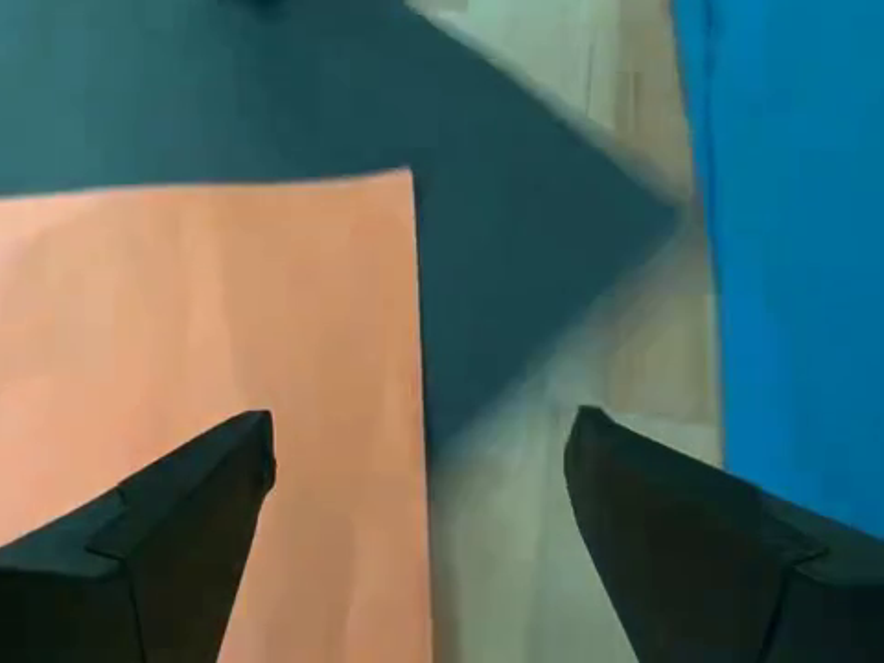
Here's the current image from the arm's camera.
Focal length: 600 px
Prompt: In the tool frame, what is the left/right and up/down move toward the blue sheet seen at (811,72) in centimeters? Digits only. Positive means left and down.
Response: (-15.0, -7.2)

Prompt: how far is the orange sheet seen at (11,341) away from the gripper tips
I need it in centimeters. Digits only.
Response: 14.8

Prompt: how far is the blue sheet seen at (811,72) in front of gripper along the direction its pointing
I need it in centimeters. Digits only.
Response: 13.1

